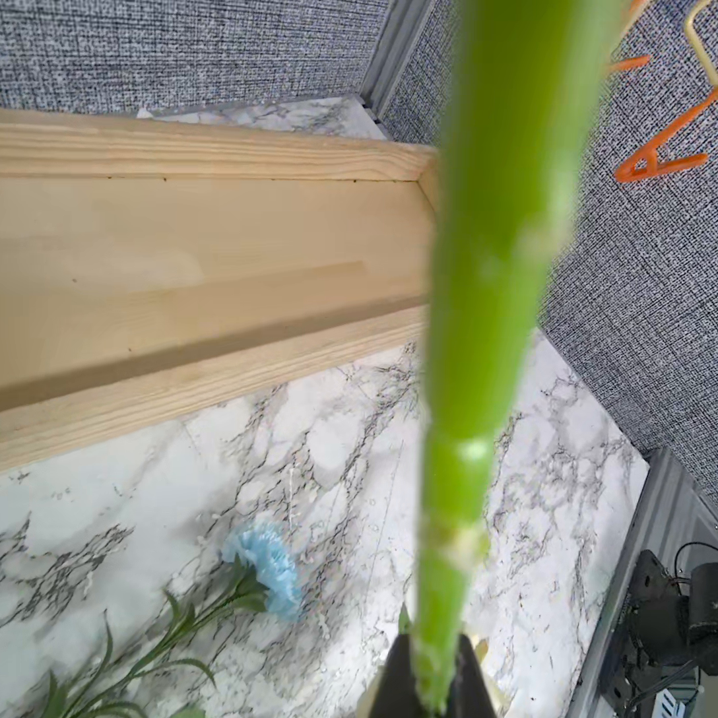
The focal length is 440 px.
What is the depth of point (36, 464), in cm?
28.9
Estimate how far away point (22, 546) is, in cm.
27.0
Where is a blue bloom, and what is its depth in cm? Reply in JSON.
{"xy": [257, 546], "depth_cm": 29.3}
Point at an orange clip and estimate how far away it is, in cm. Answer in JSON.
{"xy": [649, 155], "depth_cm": 54.8}
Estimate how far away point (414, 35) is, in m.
0.628
